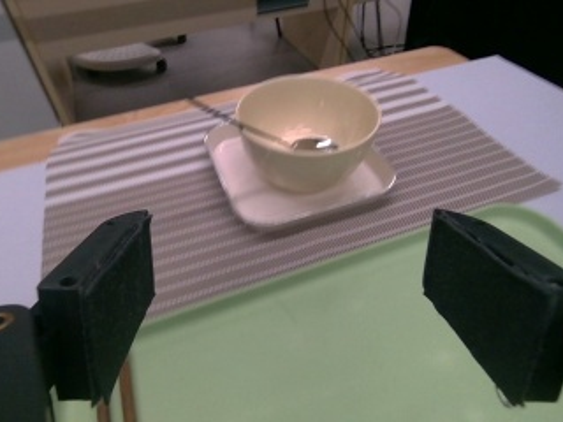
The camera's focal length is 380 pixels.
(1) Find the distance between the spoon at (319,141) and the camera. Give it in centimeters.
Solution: ~37.1 centimeters
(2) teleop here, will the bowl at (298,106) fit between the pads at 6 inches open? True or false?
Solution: True
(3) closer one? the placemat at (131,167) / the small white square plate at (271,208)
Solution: The small white square plate
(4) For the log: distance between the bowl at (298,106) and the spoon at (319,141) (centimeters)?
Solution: ~4.0 centimeters
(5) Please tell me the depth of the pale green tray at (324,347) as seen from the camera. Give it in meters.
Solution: ~0.243 meters
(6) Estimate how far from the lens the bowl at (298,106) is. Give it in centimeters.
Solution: ~36.8 centimeters
